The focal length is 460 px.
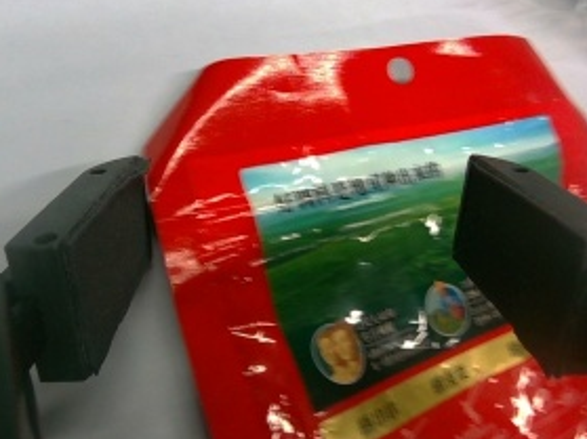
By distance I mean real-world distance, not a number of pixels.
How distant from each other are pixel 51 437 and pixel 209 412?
2.9 centimetres

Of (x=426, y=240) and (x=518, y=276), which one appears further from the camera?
(x=426, y=240)

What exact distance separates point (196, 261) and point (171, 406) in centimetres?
3.0

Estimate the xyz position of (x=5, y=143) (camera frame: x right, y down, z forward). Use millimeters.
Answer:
(-61, -16, 92)

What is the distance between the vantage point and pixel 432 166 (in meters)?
0.130

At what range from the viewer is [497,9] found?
17.5 centimetres

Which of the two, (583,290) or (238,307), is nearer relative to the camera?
(583,290)

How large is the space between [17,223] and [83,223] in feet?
0.108

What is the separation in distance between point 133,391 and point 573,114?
0.537ft

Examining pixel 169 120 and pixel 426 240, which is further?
pixel 426 240

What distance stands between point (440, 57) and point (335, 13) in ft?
0.115

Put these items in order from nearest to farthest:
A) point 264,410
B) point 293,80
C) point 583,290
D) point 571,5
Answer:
point 583,290
point 264,410
point 293,80
point 571,5

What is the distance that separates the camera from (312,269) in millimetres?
108

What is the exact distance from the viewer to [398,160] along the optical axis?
12.5cm

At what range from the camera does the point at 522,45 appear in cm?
15.7

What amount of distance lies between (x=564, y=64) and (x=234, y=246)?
0.162 meters

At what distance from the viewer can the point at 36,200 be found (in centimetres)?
9.2

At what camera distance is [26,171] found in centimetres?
9.3

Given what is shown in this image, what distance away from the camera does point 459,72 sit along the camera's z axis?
0.465ft

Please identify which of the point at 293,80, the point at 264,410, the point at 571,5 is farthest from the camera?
the point at 571,5

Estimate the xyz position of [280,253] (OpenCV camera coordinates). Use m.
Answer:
(-0.003, 0.008, 0.105)

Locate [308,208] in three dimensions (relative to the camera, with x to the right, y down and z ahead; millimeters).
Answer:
(3, -3, 110)

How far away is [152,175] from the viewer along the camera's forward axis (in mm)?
97
